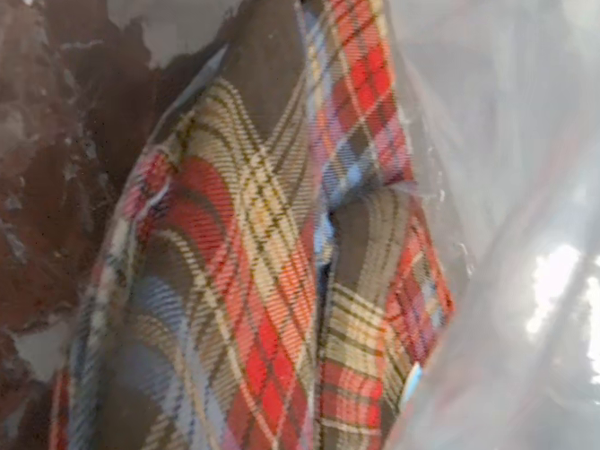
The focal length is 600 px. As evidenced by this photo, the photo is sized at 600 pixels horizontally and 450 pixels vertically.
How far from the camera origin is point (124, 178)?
0.525ft

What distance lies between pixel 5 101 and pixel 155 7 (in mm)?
60

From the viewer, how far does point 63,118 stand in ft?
0.479

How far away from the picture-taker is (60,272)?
142 mm

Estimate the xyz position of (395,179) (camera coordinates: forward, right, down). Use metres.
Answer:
(0.254, 0.034, -0.016)

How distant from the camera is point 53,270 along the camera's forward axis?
0.140m

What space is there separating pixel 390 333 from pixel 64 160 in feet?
0.489

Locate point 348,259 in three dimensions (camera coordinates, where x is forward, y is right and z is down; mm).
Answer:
(226, 15, 12)

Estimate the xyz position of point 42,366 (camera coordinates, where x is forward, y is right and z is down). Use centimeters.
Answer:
(13.6, -6.3, 3.2)

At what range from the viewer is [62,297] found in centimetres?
14.2

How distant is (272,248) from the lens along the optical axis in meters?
0.149

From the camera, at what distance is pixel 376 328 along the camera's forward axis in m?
0.234

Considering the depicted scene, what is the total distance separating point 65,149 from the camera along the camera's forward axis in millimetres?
145

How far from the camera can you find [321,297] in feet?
0.718
